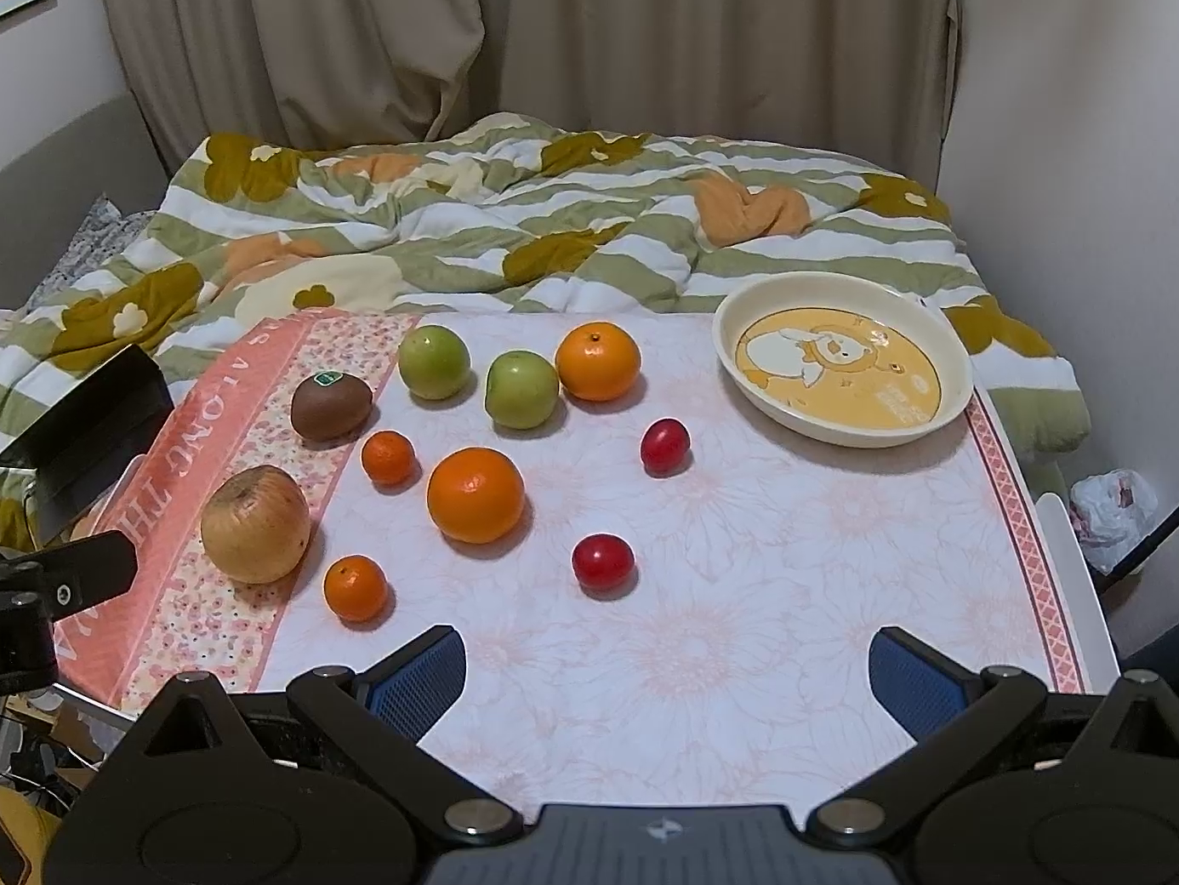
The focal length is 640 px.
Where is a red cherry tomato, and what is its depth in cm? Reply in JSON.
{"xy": [603, 559], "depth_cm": 33.5}
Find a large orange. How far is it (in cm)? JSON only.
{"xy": [475, 490], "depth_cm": 34.5}
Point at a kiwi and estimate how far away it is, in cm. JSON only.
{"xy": [329, 405], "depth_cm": 40.2}
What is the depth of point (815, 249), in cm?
96.4
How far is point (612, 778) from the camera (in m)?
0.277
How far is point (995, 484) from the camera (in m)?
0.397
